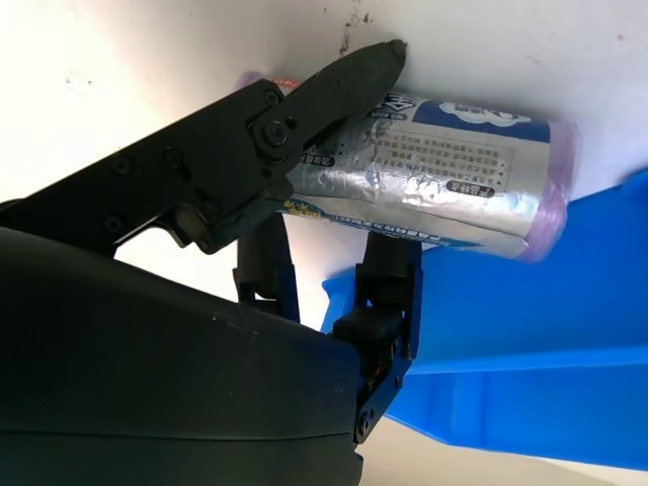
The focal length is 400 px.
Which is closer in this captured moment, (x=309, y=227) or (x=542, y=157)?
(x=542, y=157)

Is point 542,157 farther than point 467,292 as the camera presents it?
No

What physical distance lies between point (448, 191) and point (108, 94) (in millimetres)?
139

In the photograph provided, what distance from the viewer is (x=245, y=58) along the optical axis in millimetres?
134

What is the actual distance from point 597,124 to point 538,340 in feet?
0.236

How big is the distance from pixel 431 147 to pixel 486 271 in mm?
75

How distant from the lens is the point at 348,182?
0.381 feet

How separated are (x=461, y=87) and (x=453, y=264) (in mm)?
83

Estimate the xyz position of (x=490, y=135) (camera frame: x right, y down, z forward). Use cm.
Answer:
(4.4, -3.0, 10.9)

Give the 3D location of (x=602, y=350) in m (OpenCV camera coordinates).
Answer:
(0.078, 0.031, 0.114)

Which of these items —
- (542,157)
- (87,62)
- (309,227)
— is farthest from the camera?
(309,227)

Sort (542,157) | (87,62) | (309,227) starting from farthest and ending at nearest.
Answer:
(309,227) > (87,62) > (542,157)

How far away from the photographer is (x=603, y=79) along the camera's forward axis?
11.4 centimetres

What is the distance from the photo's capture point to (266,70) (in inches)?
5.39

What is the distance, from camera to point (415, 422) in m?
0.276

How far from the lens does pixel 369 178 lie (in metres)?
0.114

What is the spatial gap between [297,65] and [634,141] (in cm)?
11.2

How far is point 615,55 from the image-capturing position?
0.108 m

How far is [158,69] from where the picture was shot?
0.144 m

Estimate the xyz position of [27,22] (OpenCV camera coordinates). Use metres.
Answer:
(-0.107, -0.077, 0.138)

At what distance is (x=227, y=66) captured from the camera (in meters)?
0.138

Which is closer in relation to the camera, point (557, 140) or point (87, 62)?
point (557, 140)
